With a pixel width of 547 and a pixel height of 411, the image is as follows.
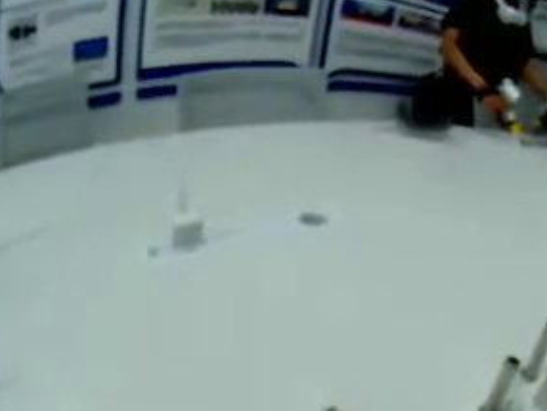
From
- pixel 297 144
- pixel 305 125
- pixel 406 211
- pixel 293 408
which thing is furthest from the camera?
pixel 305 125

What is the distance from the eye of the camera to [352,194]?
2.074ft

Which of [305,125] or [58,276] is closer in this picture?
[58,276]

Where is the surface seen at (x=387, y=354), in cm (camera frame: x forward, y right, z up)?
(30.5, 9.1, -12.1)

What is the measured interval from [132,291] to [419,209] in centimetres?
42.2

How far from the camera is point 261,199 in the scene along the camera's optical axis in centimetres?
60.2

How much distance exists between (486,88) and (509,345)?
4.126 ft

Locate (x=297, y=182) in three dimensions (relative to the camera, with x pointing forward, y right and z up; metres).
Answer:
(0.674, 0.038, 0.038)

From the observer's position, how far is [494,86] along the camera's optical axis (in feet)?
4.602

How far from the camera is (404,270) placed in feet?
1.401

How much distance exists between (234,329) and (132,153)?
2.037 ft

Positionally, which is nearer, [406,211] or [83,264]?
[83,264]

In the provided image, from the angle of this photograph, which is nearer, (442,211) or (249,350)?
(249,350)

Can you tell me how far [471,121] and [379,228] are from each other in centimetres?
114.1

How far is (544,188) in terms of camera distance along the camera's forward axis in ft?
2.559

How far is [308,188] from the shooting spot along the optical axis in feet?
2.134

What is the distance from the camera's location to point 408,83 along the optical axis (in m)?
2.558

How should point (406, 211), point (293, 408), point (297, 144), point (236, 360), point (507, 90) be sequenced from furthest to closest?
point (507, 90), point (297, 144), point (406, 211), point (236, 360), point (293, 408)

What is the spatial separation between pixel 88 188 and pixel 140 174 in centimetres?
9.8

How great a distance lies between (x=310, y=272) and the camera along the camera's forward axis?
0.421 m

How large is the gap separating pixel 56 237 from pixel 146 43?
1.651m

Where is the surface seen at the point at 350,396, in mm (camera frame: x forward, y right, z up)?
(267, 52, -138)

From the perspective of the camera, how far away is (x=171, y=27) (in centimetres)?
189.0
